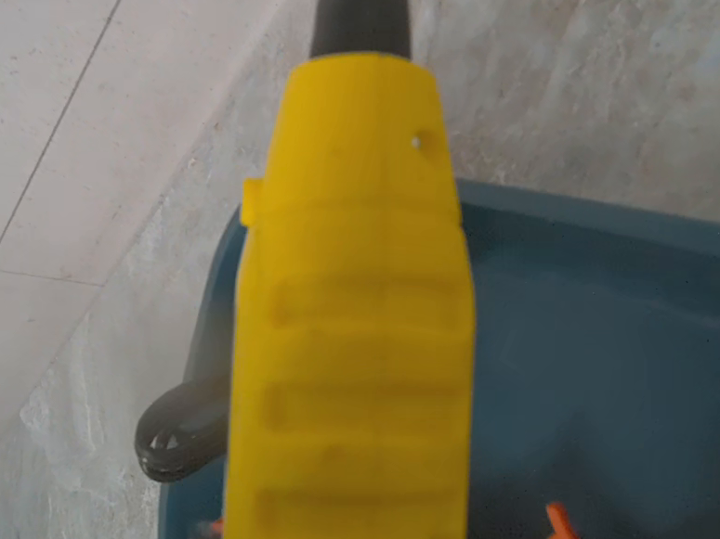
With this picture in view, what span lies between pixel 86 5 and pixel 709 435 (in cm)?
32.3

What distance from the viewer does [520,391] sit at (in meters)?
0.214

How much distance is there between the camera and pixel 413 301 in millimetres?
75

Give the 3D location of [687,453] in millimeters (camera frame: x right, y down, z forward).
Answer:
(86, 45, 178)

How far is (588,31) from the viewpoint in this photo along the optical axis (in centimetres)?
20.9

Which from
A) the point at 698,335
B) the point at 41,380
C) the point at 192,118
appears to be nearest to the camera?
the point at 698,335

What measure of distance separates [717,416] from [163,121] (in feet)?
1.078

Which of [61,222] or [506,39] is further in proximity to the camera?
[61,222]

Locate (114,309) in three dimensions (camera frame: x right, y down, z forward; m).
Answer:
(-0.181, 0.026, 0.452)

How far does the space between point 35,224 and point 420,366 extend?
0.414 m

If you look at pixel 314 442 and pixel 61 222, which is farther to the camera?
pixel 61 222

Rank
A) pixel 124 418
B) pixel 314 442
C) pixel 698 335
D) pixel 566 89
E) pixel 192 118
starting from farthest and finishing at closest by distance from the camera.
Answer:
pixel 124 418
pixel 192 118
pixel 566 89
pixel 698 335
pixel 314 442

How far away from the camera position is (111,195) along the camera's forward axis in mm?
418

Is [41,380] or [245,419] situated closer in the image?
[245,419]

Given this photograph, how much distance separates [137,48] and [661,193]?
281 millimetres

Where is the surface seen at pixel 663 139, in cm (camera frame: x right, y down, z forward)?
(9.0, -3.7, 19.0)

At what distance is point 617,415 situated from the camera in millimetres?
191

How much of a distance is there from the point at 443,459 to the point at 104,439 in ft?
1.388

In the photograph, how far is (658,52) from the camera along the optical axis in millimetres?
193

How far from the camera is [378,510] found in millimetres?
73

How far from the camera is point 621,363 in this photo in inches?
7.55

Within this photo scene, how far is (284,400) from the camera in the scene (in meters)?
0.073
